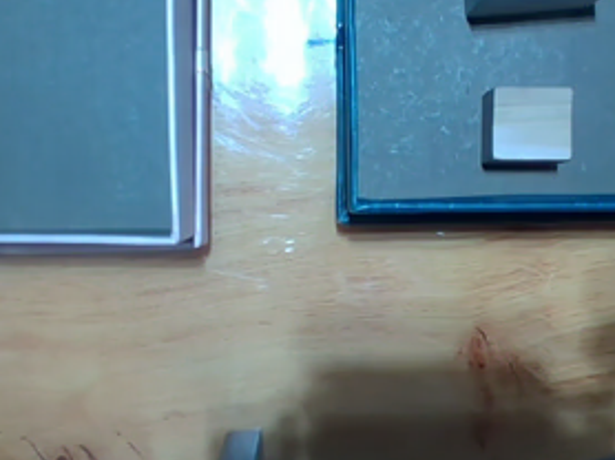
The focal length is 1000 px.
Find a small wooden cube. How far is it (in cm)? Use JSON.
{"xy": [523, 111], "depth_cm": 38.7}
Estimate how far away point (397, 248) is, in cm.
42.4
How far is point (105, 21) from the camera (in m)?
0.42
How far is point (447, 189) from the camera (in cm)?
41.9
